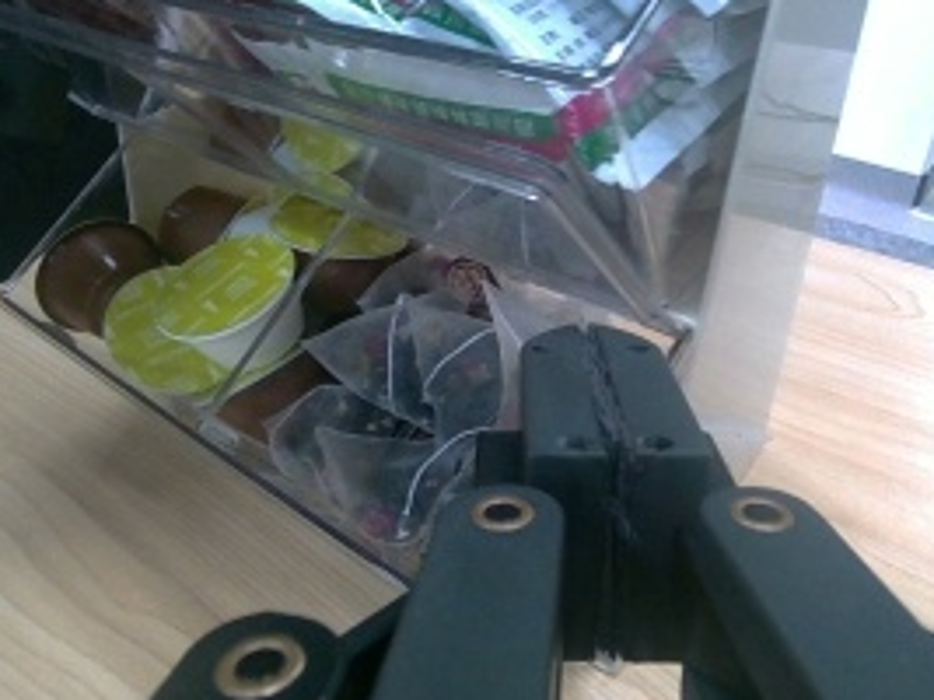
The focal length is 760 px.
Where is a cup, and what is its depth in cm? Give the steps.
Pixel: (103, 253)
Endpoints: (53, 315), (130, 225)
Size in the image = √((130 - 53)² + (315 - 225)²) = 118 px
Physical size ≈ 4.8 cm
Depth = focal length · physical size / size in the image = 760 · 4.8 / 118 = 30.9 cm
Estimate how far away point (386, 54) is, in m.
0.150
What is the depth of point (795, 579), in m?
0.064
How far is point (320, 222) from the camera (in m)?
0.293
